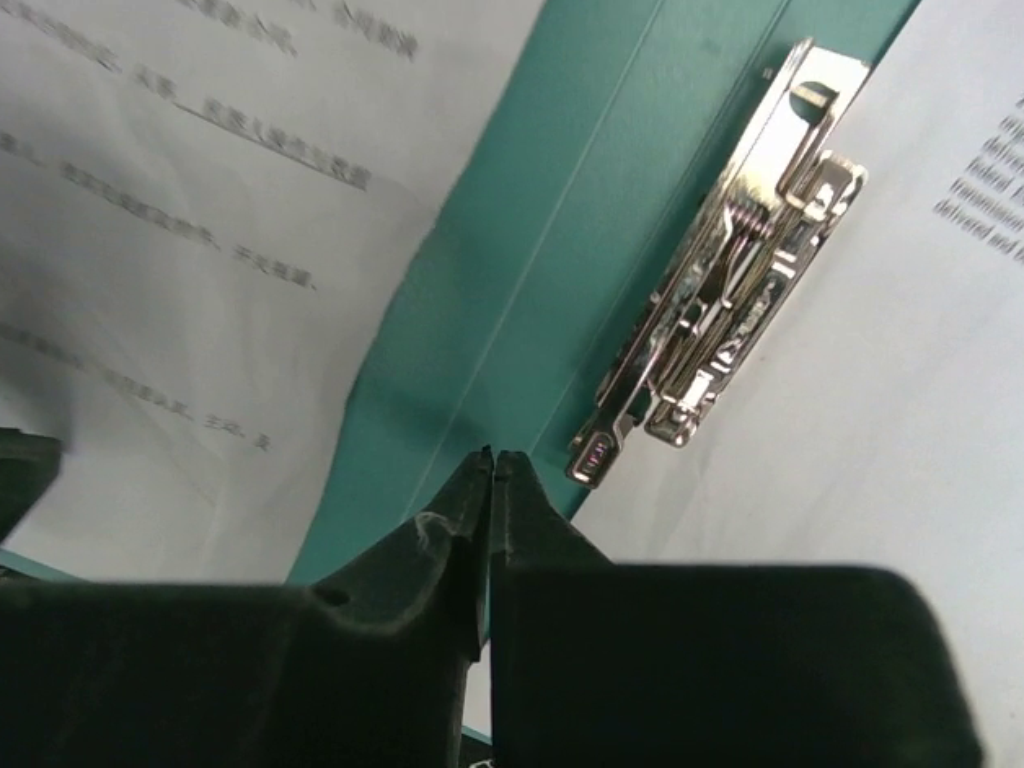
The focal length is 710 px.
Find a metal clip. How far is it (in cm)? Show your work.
Position in the image: (783, 193)
Edges: (647, 433), (857, 61)
Size in pixels = √((857 - 647)² + (433 - 61)²) = 427 px
Physical size ≈ 8.4 cm
Distance from the camera = focal length · physical size / size in pixels = 710 · 8.4 / 427 = 14.0 cm
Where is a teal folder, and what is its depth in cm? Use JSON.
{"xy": [635, 90], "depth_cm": 13.4}
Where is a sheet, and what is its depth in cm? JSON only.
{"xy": [149, 163], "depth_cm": 14.3}
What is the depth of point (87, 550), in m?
0.189
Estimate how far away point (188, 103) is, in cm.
13.8
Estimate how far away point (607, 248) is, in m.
0.147
